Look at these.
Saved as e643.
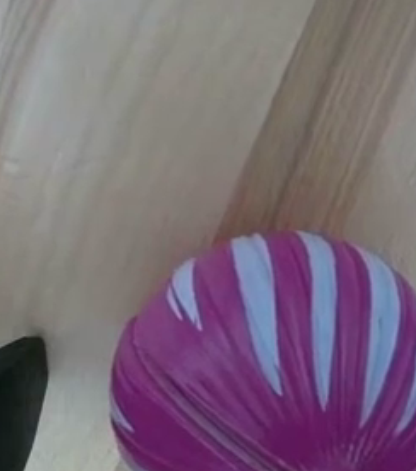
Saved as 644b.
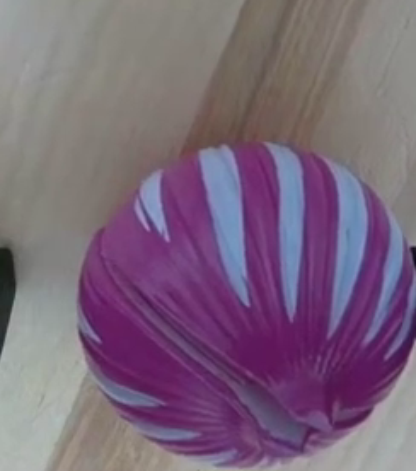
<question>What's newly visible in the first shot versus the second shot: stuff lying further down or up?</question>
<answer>Up.</answer>
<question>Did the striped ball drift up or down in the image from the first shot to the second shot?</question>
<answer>Up.</answer>
